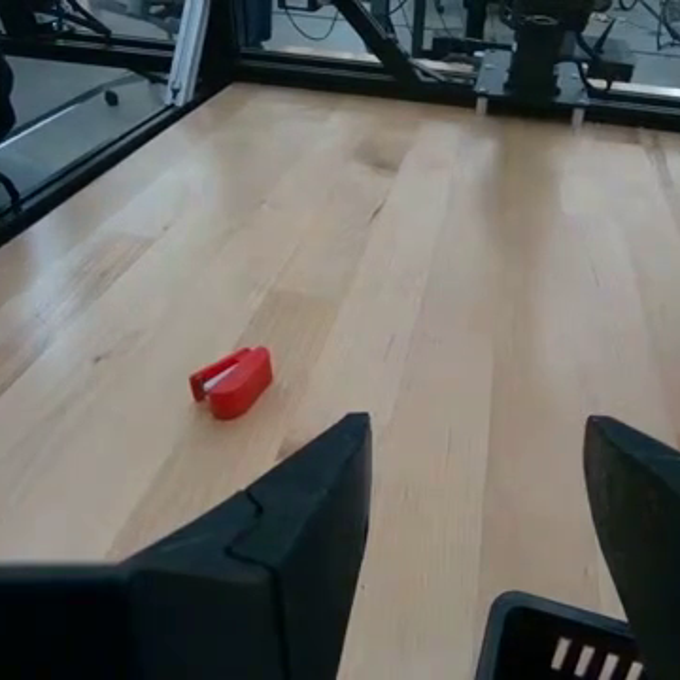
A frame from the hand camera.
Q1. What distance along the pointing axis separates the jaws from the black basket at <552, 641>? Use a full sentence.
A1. Depth-wise, along the approach, the black basket at <552, 641> lies in front of the fingers by 1.3 in.

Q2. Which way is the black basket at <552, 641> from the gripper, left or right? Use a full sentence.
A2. To bring the tool in line with the black basket at <552, 641>, nudge it right.

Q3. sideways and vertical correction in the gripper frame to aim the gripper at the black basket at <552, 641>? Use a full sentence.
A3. The in-plane displacement from the gripper axis to the black basket at <552, 641> amounts to 1.0 in right and 3.3 in down.

